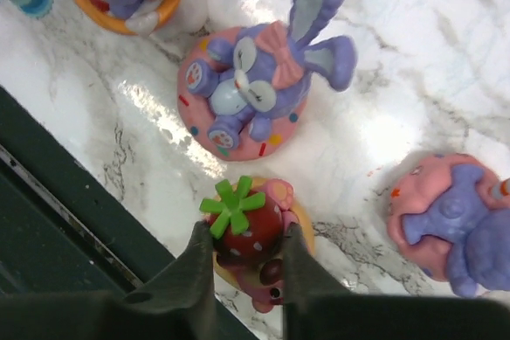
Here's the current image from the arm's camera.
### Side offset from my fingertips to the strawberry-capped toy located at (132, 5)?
Roughly 1.7 in left.

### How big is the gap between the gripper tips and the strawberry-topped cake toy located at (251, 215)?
Distance is 0.7 in.

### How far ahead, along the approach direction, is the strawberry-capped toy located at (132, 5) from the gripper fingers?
Roughly 2.0 in.

